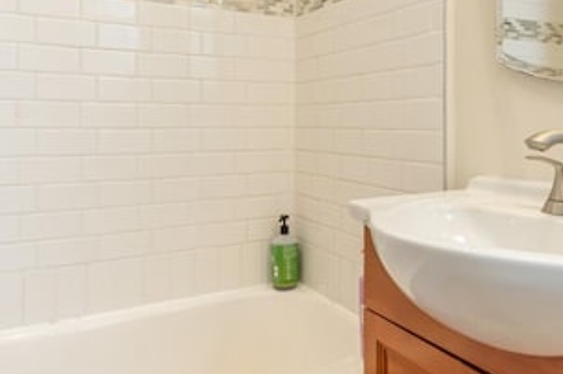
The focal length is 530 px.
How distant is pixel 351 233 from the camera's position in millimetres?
1604

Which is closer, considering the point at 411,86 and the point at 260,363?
the point at 411,86

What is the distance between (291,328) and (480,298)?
4.12ft

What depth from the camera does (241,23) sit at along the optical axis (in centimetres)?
178

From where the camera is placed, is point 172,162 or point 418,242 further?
point 172,162

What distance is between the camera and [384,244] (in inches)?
30.0

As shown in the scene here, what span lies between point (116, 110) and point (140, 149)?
140 millimetres

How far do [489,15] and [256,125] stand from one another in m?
0.93

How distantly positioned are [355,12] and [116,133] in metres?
0.81

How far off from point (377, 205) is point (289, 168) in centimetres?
93

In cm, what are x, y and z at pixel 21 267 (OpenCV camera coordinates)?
(-73, 22, 162)

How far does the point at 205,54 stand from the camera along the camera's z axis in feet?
5.72

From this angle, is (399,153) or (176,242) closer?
(399,153)

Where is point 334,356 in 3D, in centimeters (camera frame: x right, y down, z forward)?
(16, 49, 161)

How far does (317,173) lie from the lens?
176cm

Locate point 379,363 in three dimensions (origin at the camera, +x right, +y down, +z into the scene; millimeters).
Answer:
(181, 316, 985)

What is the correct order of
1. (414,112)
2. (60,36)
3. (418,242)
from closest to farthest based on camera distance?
(418,242) → (414,112) → (60,36)

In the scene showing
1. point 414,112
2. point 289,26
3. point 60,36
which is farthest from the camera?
point 289,26

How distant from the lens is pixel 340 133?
1.62m

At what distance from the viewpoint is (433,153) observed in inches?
49.6

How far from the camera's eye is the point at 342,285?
1.65 meters

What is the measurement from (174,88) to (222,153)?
266mm

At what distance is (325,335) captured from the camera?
5.48 ft
